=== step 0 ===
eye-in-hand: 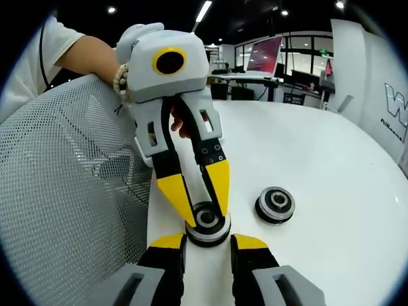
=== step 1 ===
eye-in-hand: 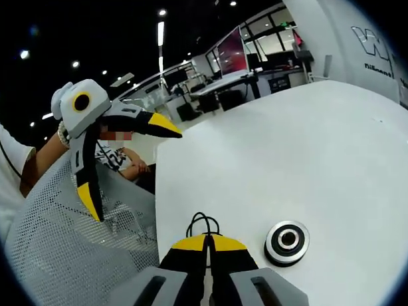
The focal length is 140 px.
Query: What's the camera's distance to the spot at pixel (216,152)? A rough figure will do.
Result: 289 mm.
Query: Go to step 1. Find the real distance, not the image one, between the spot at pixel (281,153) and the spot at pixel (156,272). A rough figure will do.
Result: 224 mm.
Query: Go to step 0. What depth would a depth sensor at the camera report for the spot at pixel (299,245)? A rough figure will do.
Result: 92 mm.
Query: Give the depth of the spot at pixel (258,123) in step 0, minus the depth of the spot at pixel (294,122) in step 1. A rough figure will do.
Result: 54 mm.
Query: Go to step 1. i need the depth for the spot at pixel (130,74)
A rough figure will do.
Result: 3312 mm.
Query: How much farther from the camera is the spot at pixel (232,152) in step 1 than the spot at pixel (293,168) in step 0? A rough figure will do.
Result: 83 mm.
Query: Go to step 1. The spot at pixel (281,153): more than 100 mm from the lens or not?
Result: Yep.
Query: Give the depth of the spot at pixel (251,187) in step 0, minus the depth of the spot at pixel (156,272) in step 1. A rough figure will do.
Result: 116 mm.
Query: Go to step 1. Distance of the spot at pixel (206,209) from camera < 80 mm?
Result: Nope.
